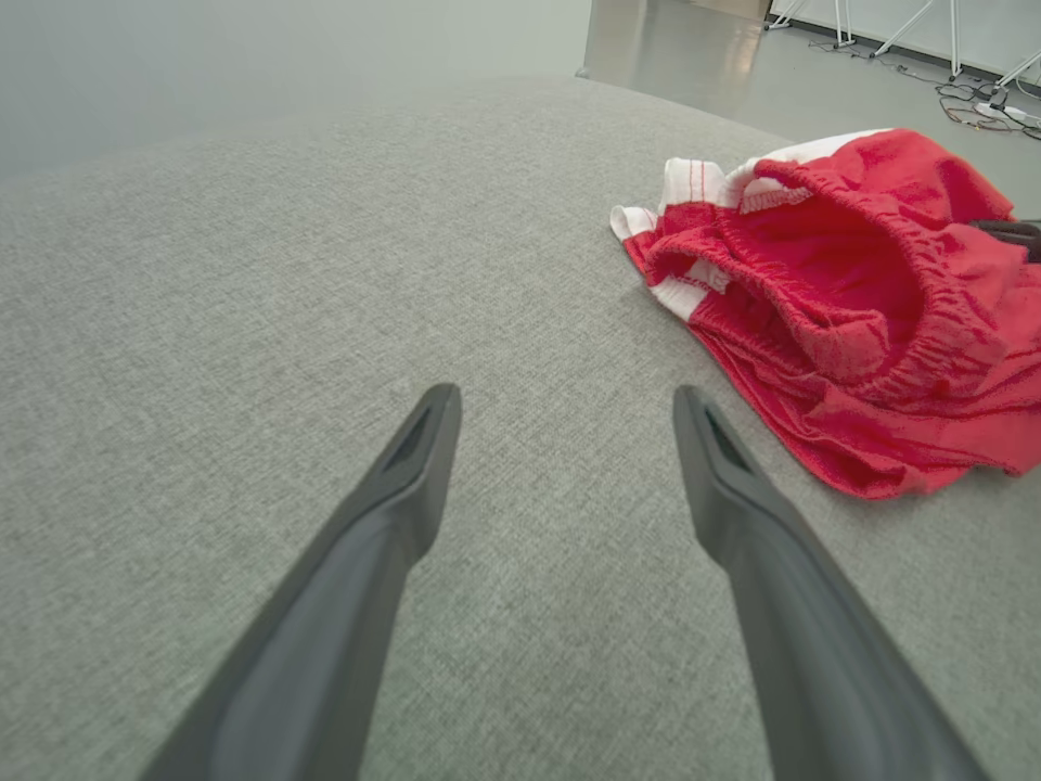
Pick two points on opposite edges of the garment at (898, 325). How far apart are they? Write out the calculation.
True span ≈ 14.2 cm
Edges: (753, 159), (1025, 471)
Span in the image = sqrt((1025 - 753)^2 + (471 - 159)^2) = 414 px
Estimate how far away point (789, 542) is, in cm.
7.1
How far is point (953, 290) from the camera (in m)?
0.157
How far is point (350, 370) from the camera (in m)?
0.154
